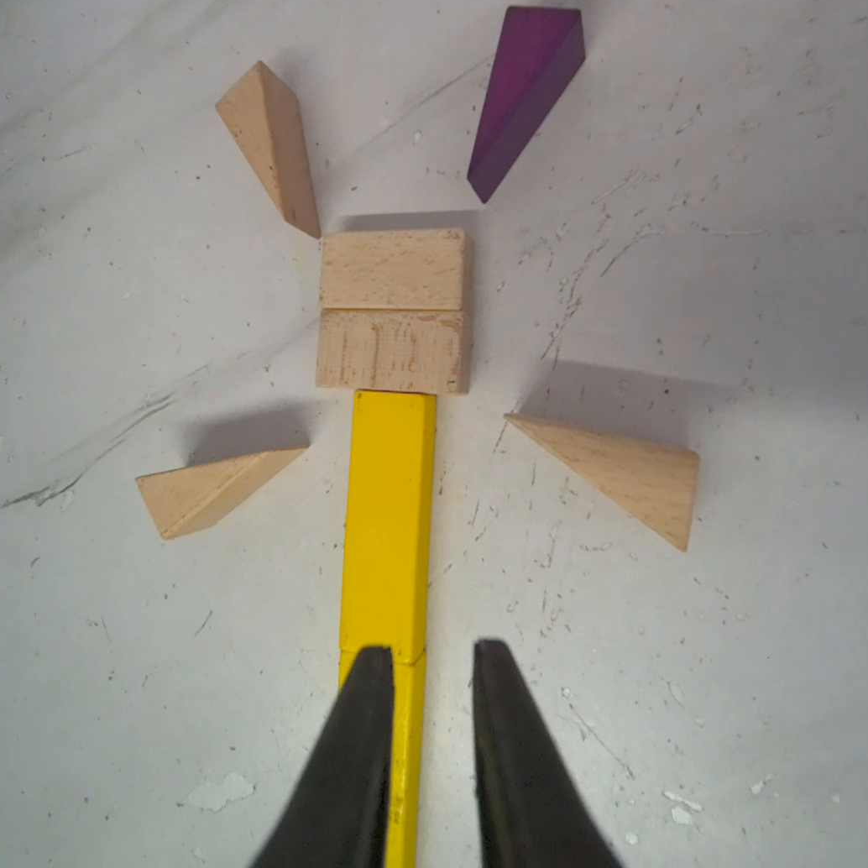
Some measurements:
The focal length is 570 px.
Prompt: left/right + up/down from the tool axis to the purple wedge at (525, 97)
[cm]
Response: 3.4 cm to the right; 7.4 cm up

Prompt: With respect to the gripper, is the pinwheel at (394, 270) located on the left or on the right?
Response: Left

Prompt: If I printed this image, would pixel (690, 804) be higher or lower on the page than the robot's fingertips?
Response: Lower

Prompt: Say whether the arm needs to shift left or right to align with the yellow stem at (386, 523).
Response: Left

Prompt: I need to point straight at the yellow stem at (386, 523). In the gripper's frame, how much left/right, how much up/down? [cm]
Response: 1.7 cm to the left; 6.4 cm down

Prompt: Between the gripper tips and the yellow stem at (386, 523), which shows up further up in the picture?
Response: The yellow stem at (386, 523)

